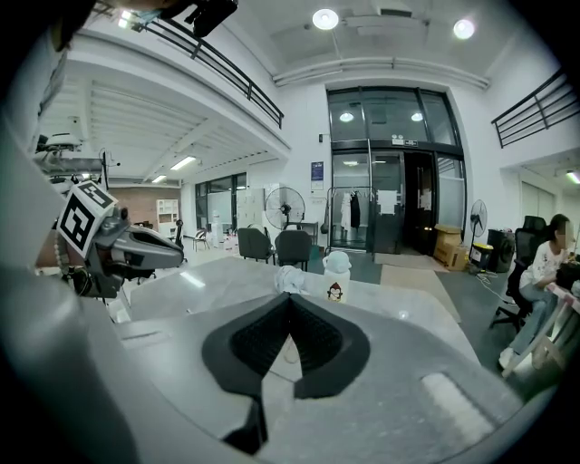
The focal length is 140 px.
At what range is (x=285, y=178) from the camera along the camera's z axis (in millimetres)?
3324

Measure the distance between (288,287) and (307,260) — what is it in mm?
1191

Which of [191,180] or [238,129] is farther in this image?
[191,180]

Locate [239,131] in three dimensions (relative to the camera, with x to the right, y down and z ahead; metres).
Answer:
(-0.836, -1.576, 1.928)

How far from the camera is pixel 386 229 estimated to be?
9.144 feet

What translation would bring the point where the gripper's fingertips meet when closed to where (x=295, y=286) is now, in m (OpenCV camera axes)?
(0.026, 0.146, 0.323)

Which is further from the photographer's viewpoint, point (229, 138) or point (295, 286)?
point (229, 138)

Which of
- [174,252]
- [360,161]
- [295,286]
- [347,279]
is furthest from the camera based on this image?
[360,161]

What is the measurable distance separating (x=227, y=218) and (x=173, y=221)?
251.7 cm

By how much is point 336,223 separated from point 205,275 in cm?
312.6

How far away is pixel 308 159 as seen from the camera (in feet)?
9.960

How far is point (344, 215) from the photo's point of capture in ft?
9.089

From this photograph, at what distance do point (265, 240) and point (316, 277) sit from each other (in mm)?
1096

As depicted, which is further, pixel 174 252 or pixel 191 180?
pixel 191 180

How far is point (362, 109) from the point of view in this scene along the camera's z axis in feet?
8.533

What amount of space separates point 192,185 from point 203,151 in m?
2.519

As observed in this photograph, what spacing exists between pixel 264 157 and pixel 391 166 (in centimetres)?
319.9

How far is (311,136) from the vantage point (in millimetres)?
2934

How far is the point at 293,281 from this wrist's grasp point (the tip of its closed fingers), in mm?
364

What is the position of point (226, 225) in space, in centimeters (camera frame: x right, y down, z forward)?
(-231.2, -5.6, 467.2)

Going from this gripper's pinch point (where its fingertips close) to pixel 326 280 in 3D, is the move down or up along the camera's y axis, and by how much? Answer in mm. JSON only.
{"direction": "down", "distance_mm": 117}

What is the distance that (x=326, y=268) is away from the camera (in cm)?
41.8

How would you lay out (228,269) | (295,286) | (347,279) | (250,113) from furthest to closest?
(250,113) → (228,269) → (295,286) → (347,279)

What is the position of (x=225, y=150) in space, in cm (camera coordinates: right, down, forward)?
(-169.0, -197.6, 310.1)

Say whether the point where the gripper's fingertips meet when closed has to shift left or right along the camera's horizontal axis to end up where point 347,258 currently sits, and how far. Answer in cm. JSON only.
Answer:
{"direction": "right", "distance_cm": 18.1}

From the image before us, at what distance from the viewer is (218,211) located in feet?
15.370

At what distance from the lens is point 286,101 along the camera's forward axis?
298.3 centimetres
